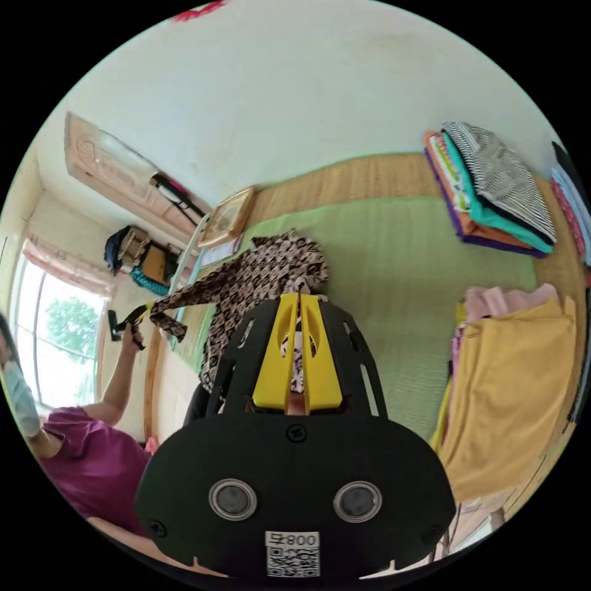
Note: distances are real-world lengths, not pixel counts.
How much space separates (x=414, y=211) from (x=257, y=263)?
65.3 cm

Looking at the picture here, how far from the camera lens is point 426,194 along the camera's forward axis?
45.1 cm

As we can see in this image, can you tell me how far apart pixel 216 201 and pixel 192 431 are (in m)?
1.511

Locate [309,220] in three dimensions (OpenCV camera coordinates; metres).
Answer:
(0.040, -0.338, 0.681)

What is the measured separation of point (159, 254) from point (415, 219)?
296.9cm

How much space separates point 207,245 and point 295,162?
73.8 centimetres

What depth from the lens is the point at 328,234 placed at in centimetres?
60.7

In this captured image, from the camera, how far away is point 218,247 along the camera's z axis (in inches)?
39.23

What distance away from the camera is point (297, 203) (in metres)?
0.766

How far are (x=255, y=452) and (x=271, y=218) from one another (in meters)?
0.927

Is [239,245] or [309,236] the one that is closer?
[309,236]

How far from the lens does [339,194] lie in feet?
2.119

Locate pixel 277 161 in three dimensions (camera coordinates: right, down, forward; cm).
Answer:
(-11.8, -76.2, 76.6)

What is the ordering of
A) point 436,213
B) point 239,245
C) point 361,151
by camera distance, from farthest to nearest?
point 239,245 > point 361,151 > point 436,213

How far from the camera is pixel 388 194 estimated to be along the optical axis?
0.530 m

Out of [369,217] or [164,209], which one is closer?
[369,217]

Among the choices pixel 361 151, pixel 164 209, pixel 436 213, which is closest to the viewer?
pixel 436 213

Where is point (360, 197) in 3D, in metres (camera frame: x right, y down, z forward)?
(0.236, -0.405, 0.588)

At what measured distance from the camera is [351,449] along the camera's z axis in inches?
1.62

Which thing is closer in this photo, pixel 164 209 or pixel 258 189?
pixel 258 189

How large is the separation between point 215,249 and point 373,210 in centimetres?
93.3

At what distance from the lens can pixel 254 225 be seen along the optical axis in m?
0.888

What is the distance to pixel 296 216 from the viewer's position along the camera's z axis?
731 millimetres
